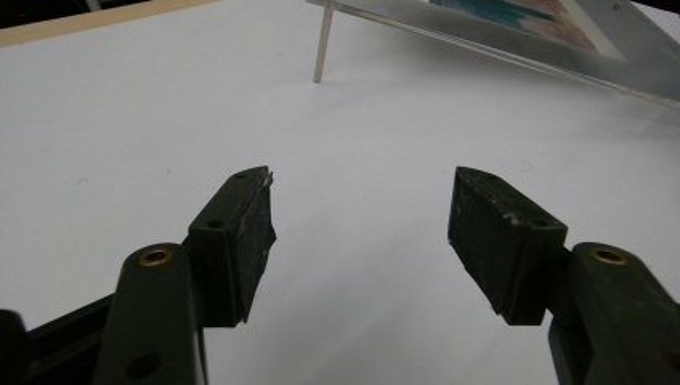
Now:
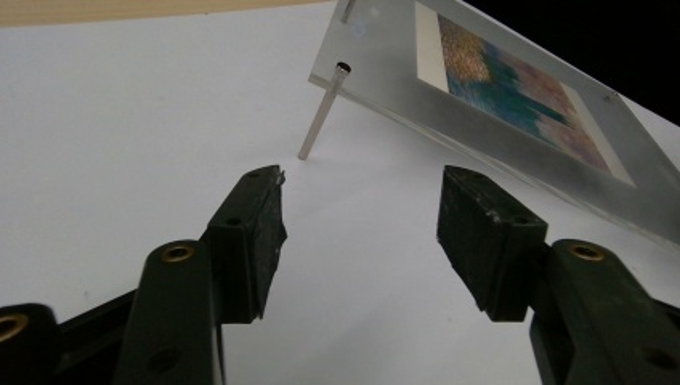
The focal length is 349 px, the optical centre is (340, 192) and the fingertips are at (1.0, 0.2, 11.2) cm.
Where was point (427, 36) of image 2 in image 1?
out of view
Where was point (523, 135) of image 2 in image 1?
[502, 28]
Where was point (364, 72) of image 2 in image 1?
out of view
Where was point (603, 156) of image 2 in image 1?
[593, 41]
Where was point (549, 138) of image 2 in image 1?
[531, 30]
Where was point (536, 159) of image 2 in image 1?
[513, 42]
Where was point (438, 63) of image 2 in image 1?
out of view
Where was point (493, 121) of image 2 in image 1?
[470, 19]
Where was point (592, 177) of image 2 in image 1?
[578, 55]
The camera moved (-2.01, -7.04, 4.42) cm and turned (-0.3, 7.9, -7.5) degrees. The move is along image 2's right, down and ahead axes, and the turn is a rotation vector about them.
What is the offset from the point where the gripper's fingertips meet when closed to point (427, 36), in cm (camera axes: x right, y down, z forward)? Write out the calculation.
In image 1: out of view, so can't triangulate
Estimated depth ≈ 26.0 cm
Right of the camera ≈ 6.5 cm
Down from the camera ≈ -11.8 cm
From the fingertips = (right, down, depth) - fingertips = (6.5, -11.8, 26.0) - (1.0, 0.2, 11.2) = (5.5, -12.0, 14.8) cm
Between the fingers? no
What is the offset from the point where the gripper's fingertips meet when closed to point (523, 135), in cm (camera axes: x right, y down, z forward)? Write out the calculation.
In image 1: (502, 28)
Lens distortion: small
Corrected for the turn = (502, 28) rotated by (0.3, -7.9, 7.5) degrees = (466, 53)
Parallax in y = 53 - 135 = -82 px
Pixels from centre = 53 - 192 = -139 px
Depth = (focal length * move down - pixels from centre * move ahead) / parallax = (349 * (-7.04) - (-139) * 4.42) / (-82) = (-2456.96 - (-614.38)) / (-82) = -1842.58 / (-82) = 22.5 cm
Right of the camera = (x - centre x) * depth / focal length = (523 - 340) * 22.5 / 349 = 11.8 cm
Down from the camera = (y - centre y) * depth / focal length = (135 - 192) * 22.5 / 349 = -3.7 cm
From the fingertips = (right, down, depth) - fingertips = (11.8, -3.7, 22.5) - (1.0, 0.2, 11.2) = (10.8, -3.9, 11.3) cm
Between the fingers? no
